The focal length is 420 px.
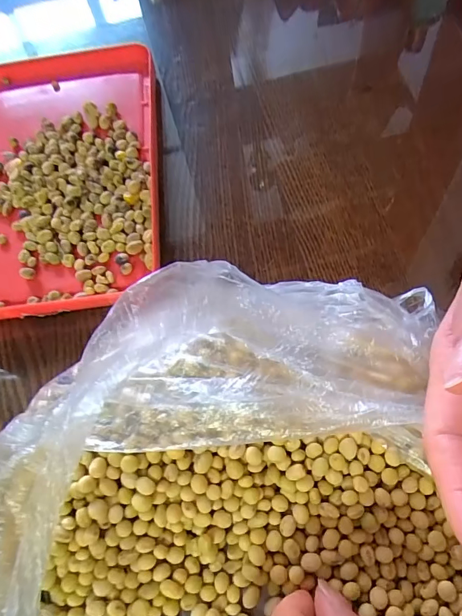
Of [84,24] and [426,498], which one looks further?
[84,24]

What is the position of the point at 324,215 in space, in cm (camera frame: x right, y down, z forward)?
(5.9, -5.6, 26.8)

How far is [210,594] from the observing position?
0.564 ft

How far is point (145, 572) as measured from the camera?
0.173 metres

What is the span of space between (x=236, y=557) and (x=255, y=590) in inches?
0.62

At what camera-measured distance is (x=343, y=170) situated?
280 millimetres

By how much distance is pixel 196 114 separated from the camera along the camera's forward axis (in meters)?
0.313

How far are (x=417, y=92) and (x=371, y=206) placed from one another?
138.4 cm

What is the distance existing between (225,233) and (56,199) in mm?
108

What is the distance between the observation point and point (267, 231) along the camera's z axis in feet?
0.875

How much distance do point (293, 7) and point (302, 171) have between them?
982 millimetres

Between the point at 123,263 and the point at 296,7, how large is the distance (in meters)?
1.056

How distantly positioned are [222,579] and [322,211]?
213 millimetres

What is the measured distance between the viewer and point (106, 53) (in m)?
0.340

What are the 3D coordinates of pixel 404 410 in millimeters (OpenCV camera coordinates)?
(71, 42, 164)

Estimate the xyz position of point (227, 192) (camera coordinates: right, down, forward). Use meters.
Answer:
(-0.001, -0.072, 0.284)

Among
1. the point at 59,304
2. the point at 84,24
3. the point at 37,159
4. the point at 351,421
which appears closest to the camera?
the point at 351,421

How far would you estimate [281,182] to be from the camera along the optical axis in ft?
0.930

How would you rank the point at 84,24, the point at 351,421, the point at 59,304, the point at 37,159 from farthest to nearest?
the point at 84,24
the point at 37,159
the point at 59,304
the point at 351,421

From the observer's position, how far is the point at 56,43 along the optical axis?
42.20 inches

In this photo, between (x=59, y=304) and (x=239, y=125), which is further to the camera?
(x=239, y=125)

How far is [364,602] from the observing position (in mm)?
160
